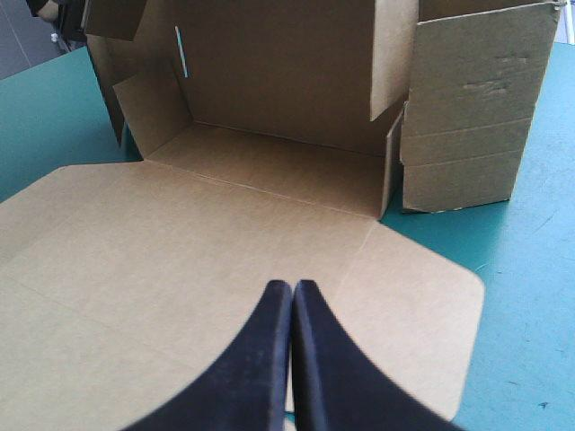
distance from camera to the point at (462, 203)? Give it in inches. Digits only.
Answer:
15.6
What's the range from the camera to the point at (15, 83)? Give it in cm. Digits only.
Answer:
69.9
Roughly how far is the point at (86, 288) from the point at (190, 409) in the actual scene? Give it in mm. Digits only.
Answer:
336
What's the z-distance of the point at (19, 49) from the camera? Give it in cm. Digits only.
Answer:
215.1
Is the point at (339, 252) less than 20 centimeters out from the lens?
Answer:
No.
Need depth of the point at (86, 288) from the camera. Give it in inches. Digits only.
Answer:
14.2
